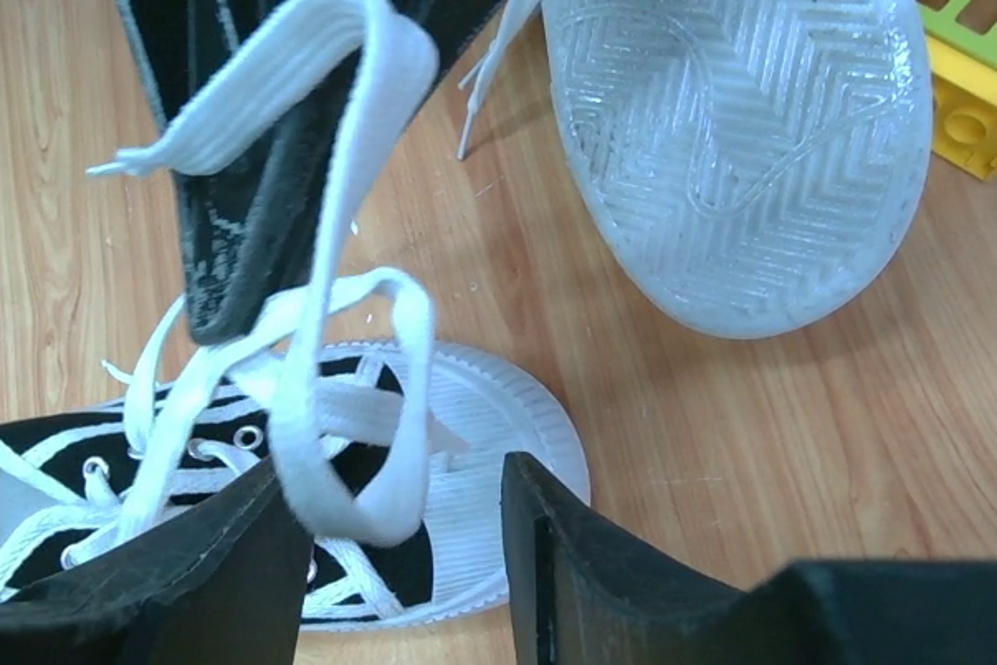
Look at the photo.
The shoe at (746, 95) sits 5.4 inches from the gripper's fingertips.
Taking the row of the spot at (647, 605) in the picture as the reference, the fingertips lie above it.
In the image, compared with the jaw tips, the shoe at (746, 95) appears higher.
